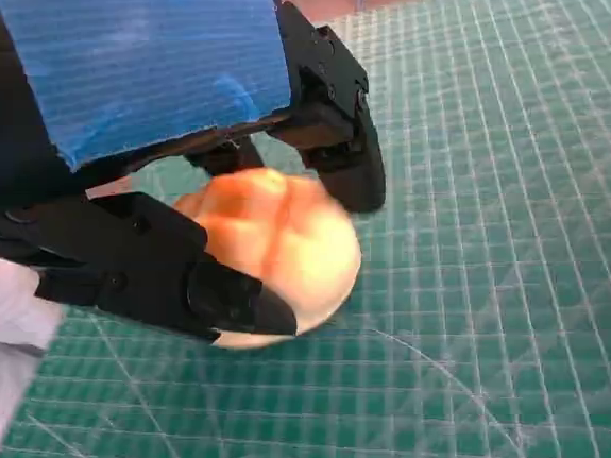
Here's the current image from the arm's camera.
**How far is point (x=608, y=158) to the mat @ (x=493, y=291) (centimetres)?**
8.5

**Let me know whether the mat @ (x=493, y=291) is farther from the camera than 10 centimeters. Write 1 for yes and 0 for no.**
1

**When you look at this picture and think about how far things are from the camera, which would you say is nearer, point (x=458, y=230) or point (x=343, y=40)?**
point (x=458, y=230)

